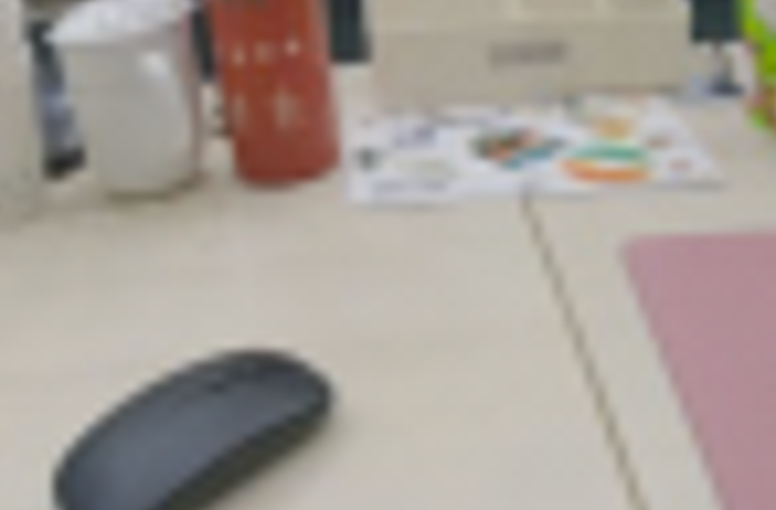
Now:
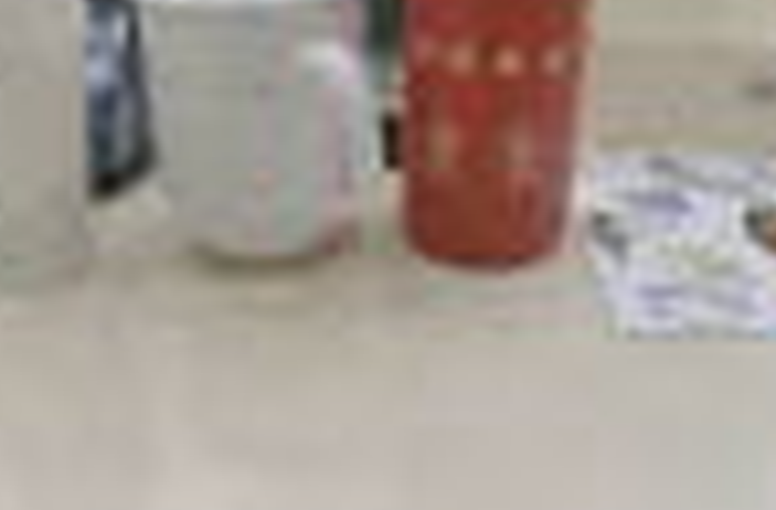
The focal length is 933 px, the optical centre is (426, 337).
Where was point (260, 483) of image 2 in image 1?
[117, 296]
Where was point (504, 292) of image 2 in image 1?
[289, 197]
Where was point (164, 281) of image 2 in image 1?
[87, 213]
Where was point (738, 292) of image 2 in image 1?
[441, 180]
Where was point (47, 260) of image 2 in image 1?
[16, 204]
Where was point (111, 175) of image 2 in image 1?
[63, 158]
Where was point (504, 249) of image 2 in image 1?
[287, 170]
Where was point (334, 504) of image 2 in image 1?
[154, 301]
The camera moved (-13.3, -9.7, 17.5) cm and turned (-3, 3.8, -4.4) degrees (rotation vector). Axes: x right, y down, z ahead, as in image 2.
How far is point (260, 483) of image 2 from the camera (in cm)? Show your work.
Same point in image 1: (117, 296)
Lens distortion: too large to triangulate
Depth ≈ 25.6 cm
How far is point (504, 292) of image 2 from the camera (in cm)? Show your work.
Same point in image 1: (289, 197)
Lens distortion: small
Without the rotation = (289, 197) rotated by (3, -3.8, 4.4) degrees = (237, 132)
Disparity in x = 237 − 504 = -267 px
Pixels from centre = 237 − 426 = -189 px
Depth = (focal length × move right − pixels from centre × move ahead) ÷ disparity = (933 × (-13.3) − (-189) × 17.5) ÷ (-267) = (-12408.9 − (-3307.5)) ÷ (-267) = -9101.4 ÷ (-267) = 34.1 cm
